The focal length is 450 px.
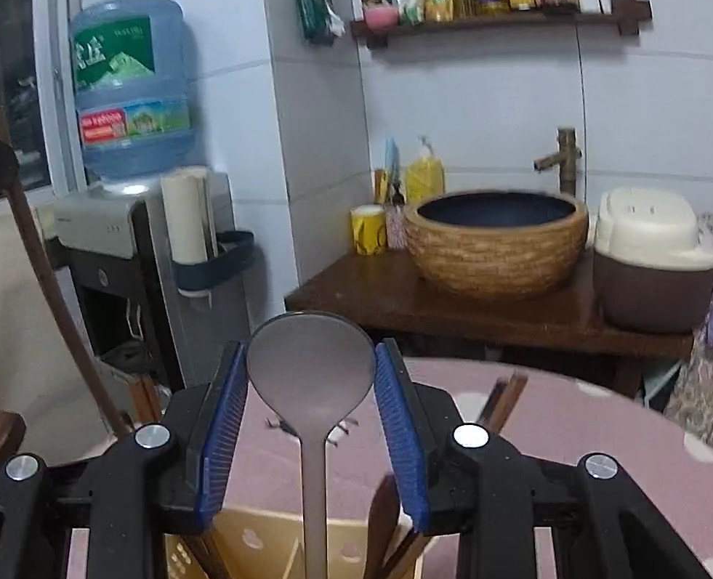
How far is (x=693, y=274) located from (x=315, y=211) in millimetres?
784

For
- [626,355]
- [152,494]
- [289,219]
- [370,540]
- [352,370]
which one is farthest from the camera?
[289,219]

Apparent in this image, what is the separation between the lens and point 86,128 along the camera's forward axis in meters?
0.753

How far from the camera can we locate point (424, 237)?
0.808 m

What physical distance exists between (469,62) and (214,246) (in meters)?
0.762

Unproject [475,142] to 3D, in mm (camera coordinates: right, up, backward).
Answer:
(311, 368, -1073)

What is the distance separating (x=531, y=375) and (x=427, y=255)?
32.4 cm

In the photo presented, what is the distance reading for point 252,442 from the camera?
0.507 meters

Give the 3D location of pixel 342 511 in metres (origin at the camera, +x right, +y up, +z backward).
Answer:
(-0.009, -0.222, -0.407)

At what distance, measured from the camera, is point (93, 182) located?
985 millimetres

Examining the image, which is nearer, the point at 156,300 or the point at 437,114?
the point at 156,300

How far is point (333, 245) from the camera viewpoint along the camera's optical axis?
3.573ft

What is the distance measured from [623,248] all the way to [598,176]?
0.481 meters

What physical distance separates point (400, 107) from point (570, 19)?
0.516 m

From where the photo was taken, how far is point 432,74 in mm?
1048

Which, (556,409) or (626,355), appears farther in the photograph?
(626,355)

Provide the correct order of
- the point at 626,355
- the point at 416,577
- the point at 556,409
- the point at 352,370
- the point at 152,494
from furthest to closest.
the point at 626,355
the point at 556,409
the point at 416,577
the point at 352,370
the point at 152,494

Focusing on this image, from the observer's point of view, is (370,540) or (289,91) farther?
(289,91)

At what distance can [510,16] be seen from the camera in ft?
2.709

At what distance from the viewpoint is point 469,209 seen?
100.2 cm

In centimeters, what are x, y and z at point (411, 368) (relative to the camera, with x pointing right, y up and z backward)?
(8.0, -11.4, -63.5)

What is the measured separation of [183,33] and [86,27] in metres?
0.231

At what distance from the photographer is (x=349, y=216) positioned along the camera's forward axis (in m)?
1.139
